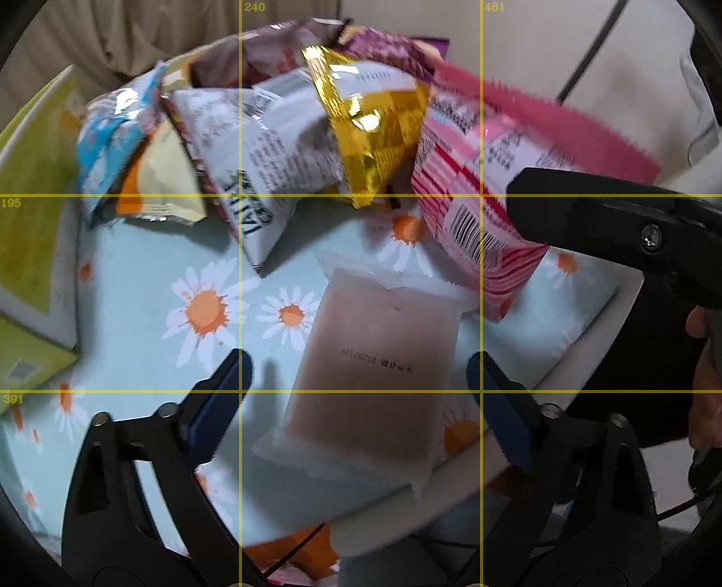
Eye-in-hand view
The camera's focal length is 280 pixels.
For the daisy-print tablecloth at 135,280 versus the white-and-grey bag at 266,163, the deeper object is the daisy-print tablecloth.
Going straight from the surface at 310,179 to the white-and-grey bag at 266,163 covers 28 mm.
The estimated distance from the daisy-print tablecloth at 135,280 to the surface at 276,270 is 115 mm.
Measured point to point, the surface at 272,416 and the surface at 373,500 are 72 mm apart.
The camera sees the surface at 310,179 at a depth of 148 mm.
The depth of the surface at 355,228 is 193 mm.
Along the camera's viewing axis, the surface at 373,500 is 113 mm out.
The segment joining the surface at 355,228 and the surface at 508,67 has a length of 724 mm.
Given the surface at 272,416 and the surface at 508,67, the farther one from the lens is the surface at 508,67.
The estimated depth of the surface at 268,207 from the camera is 140 mm.
